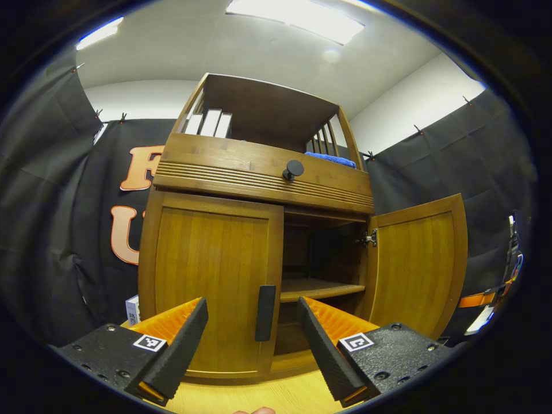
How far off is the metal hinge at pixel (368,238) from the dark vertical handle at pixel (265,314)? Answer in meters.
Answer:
0.335 meters
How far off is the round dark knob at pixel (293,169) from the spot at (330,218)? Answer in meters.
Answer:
0.171 meters
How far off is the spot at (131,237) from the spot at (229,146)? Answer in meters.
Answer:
0.704 meters
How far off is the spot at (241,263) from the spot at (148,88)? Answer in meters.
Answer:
1.918 meters
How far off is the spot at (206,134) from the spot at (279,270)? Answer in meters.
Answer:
0.434 meters
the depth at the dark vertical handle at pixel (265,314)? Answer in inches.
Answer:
11.0 inches
